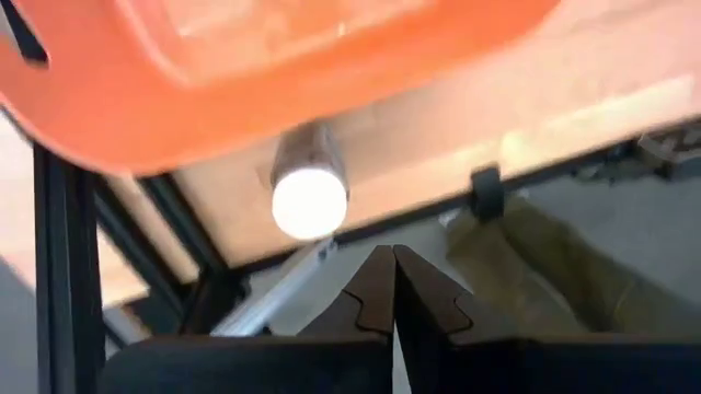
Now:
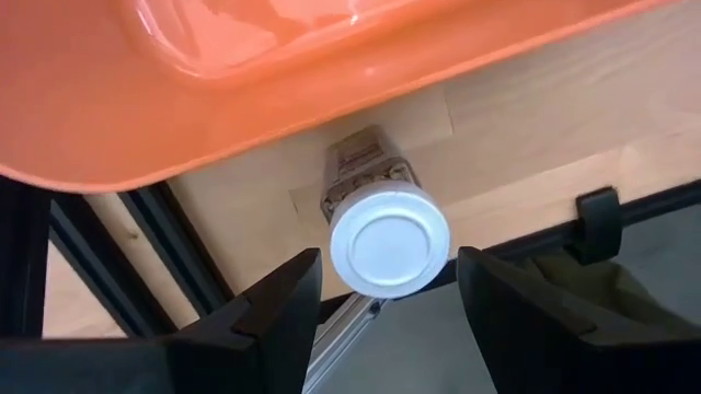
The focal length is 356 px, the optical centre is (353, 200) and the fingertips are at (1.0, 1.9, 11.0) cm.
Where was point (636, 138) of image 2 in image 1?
[511, 130]
